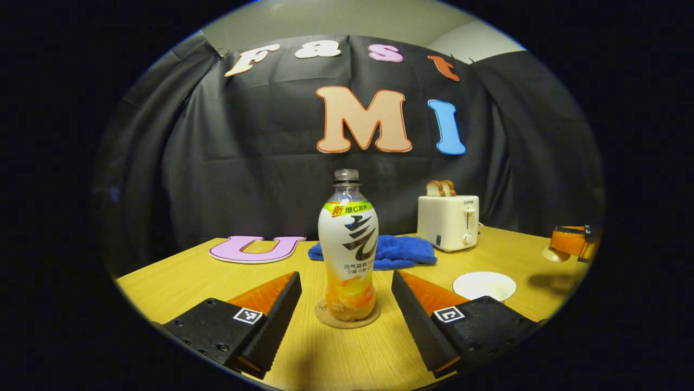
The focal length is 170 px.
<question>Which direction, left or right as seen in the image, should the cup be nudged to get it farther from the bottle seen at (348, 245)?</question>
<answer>right</answer>
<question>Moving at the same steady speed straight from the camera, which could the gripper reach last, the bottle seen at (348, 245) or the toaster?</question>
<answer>the toaster</answer>
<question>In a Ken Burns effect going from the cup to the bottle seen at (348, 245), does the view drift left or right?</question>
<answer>left</answer>
